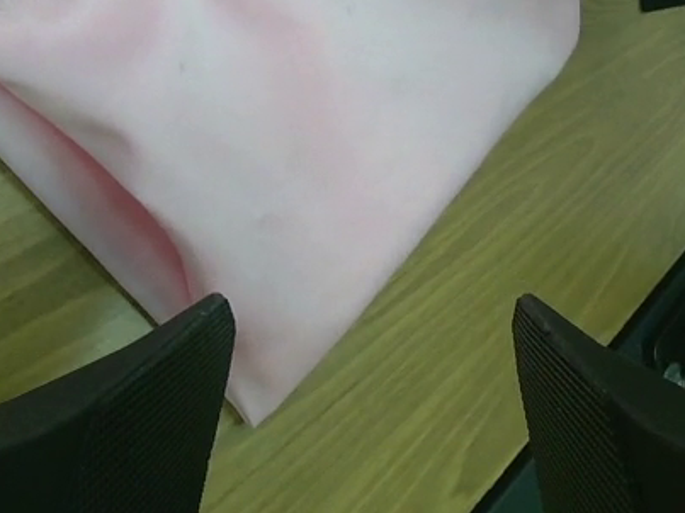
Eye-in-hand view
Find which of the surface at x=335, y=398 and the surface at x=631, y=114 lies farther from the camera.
The surface at x=631, y=114.
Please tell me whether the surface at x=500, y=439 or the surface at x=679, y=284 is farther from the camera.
The surface at x=679, y=284.
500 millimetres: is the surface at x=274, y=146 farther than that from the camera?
No.
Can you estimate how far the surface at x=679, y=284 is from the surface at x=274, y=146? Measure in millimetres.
339 millimetres.
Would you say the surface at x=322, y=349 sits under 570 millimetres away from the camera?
Yes.
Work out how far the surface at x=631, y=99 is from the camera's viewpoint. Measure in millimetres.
406 millimetres.
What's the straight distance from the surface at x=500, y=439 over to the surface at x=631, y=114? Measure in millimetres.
224 millimetres.
